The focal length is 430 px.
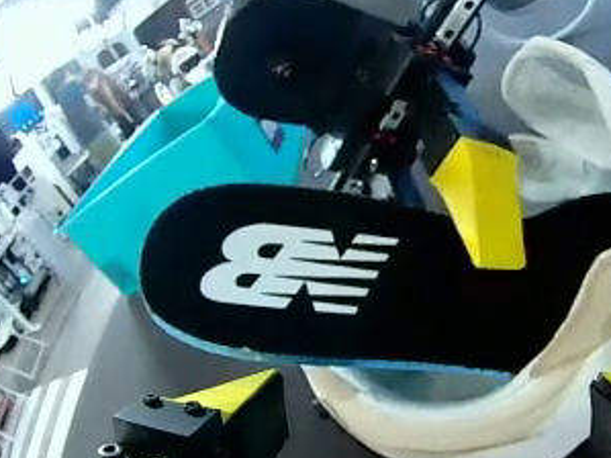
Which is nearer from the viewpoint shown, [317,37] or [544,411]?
[544,411]

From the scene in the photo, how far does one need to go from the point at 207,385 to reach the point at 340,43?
0.293m

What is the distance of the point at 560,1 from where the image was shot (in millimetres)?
544

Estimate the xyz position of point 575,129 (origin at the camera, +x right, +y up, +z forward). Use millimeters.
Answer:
(94, 36, 129)

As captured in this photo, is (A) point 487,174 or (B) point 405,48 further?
(B) point 405,48

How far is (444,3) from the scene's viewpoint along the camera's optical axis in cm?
15.2

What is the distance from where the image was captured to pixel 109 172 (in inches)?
25.36

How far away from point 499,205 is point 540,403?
67 mm

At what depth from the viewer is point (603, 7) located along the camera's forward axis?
454 millimetres

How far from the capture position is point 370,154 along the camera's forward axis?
7.60 inches

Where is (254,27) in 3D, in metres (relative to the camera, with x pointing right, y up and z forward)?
(-0.026, 0.083, 0.169)

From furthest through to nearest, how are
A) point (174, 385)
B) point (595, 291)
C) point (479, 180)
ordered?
point (174, 385)
point (479, 180)
point (595, 291)

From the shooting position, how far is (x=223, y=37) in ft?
0.566

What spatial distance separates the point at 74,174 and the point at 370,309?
5.961 metres

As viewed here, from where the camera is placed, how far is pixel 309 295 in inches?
4.34

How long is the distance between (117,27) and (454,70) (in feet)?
25.475

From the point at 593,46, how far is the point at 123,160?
0.711m

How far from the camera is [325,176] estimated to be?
0.501m

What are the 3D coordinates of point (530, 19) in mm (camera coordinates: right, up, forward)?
(327, 330, 545)

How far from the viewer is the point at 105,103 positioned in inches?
222.35

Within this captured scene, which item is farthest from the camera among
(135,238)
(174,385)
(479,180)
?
(135,238)

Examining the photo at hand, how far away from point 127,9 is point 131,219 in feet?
23.963
